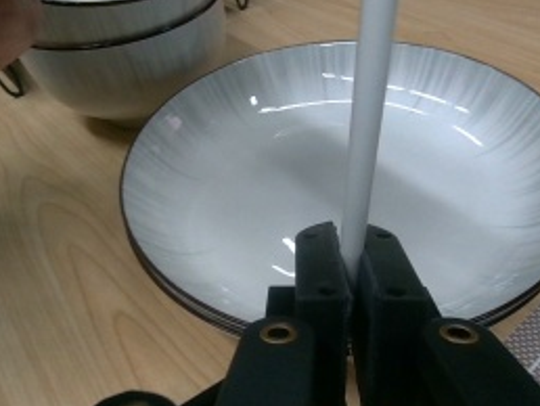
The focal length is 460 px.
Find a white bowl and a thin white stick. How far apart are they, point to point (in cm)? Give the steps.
White bowl: pixel (114, 80), depth ≈ 22.1 cm
Thin white stick: pixel (381, 28), depth ≈ 7.1 cm
Offset across the image ≈ 11.2 cm
Depth offset = 22.1 − 7.1 = 15.0 cm
Total distance = √(offset across the image² + depth offset²) = √(11.2² + 15.0²) = 18.7 cm
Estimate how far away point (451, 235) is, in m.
0.183
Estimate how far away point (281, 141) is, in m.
0.233
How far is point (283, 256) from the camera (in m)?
0.186
